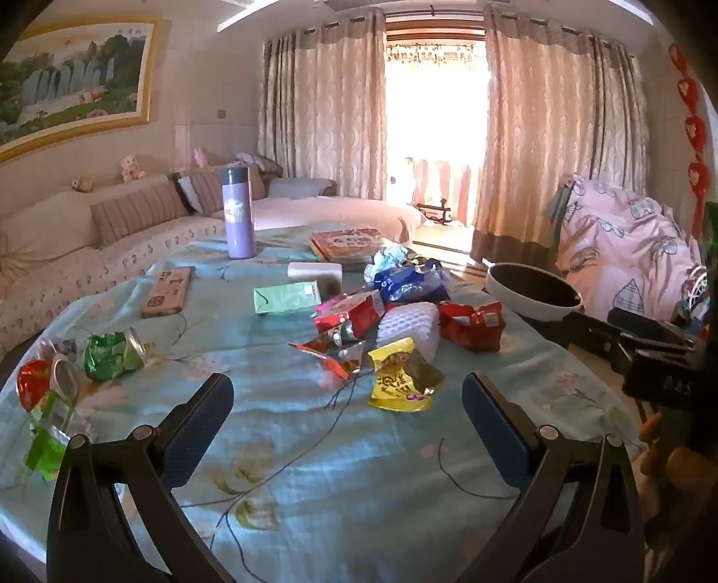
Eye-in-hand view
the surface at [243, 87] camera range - 208 cm.
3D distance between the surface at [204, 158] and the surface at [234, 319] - 235 cm.
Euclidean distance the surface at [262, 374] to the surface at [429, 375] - 16 cm.
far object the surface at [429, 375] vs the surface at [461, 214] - The surface at [461, 214].
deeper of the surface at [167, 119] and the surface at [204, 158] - The surface at [204, 158].
